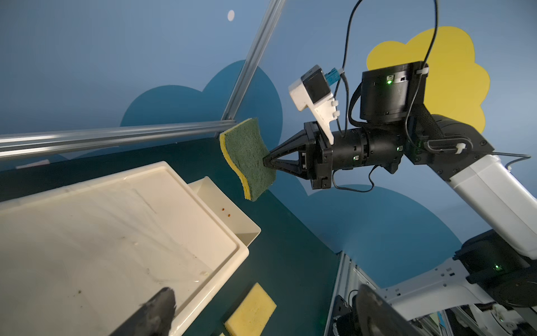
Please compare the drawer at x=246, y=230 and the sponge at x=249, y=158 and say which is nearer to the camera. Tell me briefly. Depth-wise, of the drawer at x=246, y=230 and the sponge at x=249, y=158, the nearer is the sponge.
